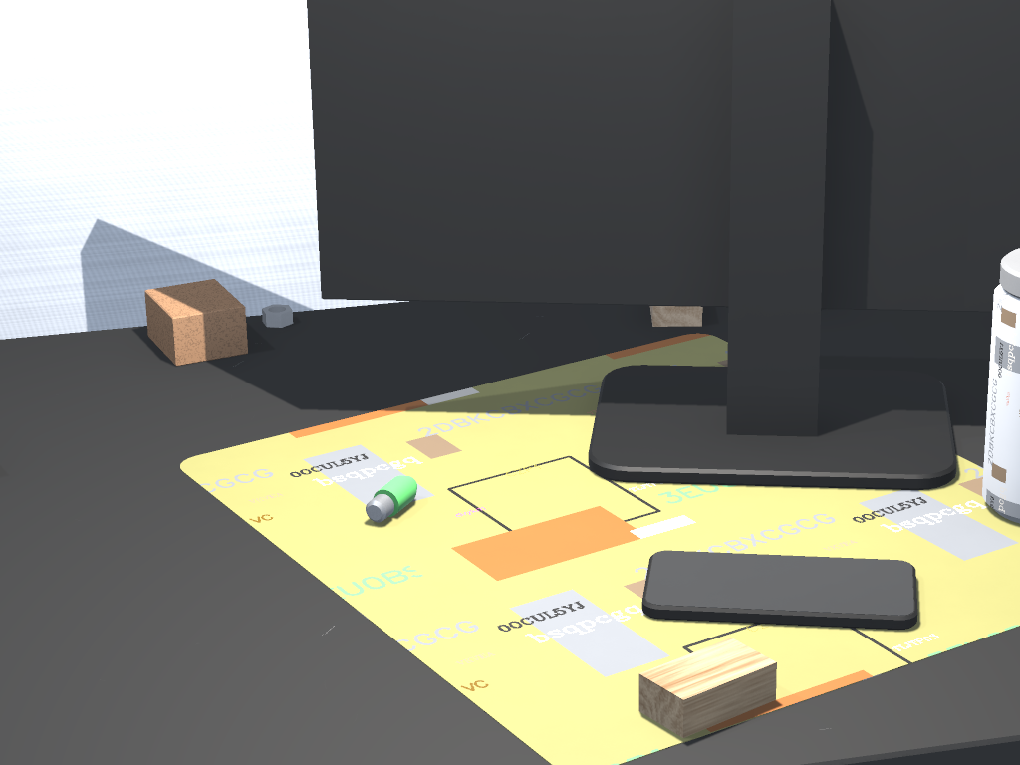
Operator: I want to know how far the phone @ (781, 590) is from the box @ (196, 322). Give it in metres. Roughly is fine. Reply in plain English.
Robot: Just about 0.5 m.
